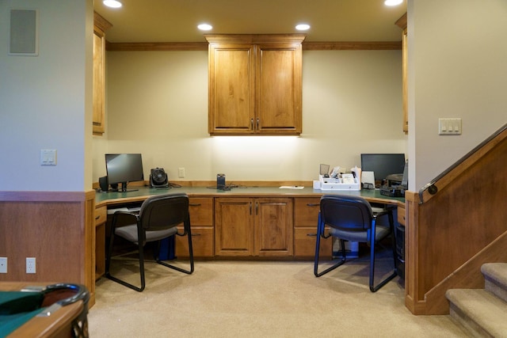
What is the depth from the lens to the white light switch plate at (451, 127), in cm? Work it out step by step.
Opposite edges: (438, 126), (461, 126)
Physical span across the view ~ 16.4 cm
Span in pixels = 461 - 438 = 23 px
Focal length ~ 330 px
Depth = focal length * physical span / span in pixels = 330 * 16.4 / 23 = 235.3 cm
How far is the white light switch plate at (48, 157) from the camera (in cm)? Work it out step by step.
Opposite edges: (40, 157), (56, 157)
Physical span across the view ~ 11.8 cm
Span in pixels = 56 - 40 = 16 px
Depth = focal length * physical span / span in pixels = 330 * 11.8 / 16 = 243.4 cm
